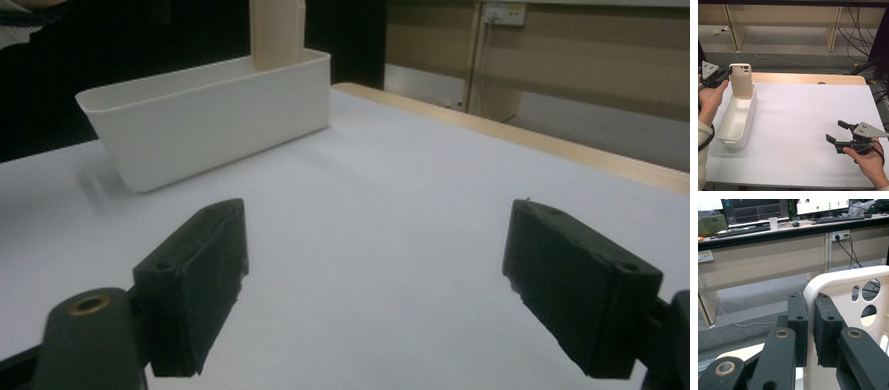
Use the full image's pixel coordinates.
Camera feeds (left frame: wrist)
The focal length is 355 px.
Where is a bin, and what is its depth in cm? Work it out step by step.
Position in the image: (211, 123)
Edges: (103, 142), (329, 96)
Apparent size = sqrt((329 - 103)^2 + (142 - 96)^2) = 231 px
Physical size: about 25.7 cm
Depth = focal length * physical size / apparent size = 355 * 25.7 / 231 = 39.5 cm
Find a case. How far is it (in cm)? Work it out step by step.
Position in the image: (276, 31)
Edges: (251, 36), (303, 36)
Apparent size = 303 - 251 = 52 px
Physical size: about 6.7 cm
Depth = focal length * physical size / apparent size = 355 * 6.7 / 52 = 45.7 cm
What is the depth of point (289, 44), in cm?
45.5
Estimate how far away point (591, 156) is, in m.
0.42
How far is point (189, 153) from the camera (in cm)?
37.6
